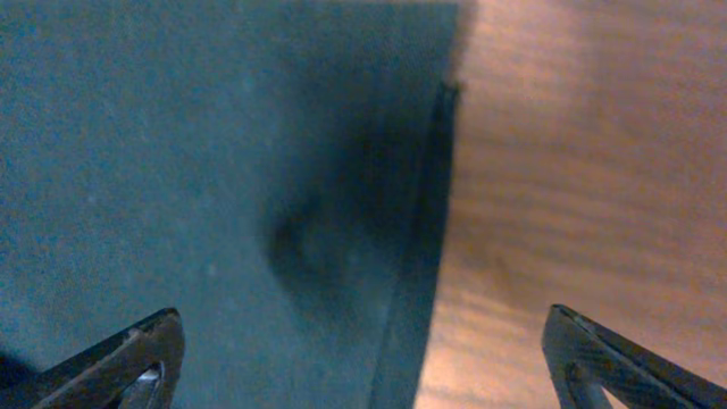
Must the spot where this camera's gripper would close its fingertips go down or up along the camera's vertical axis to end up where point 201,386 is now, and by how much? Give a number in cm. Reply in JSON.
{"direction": "down", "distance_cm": 3.4}

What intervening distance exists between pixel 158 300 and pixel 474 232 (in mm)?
116

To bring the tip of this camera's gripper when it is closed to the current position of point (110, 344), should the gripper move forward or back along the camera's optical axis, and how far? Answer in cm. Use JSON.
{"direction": "back", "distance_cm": 1.9}

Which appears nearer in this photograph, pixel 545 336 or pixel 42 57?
pixel 545 336

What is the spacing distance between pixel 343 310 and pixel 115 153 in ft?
0.33

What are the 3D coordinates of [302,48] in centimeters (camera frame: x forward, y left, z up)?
(12.5, 1.9, 5.2)

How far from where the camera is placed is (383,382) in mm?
129

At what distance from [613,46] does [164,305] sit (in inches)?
6.96

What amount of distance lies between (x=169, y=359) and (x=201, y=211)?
55 mm

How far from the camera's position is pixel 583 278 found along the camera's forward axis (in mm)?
120

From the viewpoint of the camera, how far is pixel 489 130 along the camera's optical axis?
12.0 centimetres

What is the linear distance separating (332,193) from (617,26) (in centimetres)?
10.5

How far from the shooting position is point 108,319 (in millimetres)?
138

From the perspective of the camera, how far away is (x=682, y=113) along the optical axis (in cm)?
11.4

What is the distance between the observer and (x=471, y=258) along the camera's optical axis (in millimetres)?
123

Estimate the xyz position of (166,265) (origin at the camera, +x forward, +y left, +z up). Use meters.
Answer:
(0.134, 0.071, -0.023)

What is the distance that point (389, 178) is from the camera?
0.409 ft

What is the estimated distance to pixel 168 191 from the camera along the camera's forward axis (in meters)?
0.13

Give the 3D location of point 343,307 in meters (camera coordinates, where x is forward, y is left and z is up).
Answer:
(0.129, 0.006, -0.037)

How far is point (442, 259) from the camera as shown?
0.408 feet

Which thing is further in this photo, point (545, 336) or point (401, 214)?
point (401, 214)

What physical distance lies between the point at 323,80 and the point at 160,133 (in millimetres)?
62

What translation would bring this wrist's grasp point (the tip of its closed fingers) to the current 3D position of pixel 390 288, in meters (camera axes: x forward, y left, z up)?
(0.032, -0.011, 0.006)

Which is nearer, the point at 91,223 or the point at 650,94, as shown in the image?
the point at 650,94

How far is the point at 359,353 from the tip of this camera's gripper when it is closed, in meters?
0.04
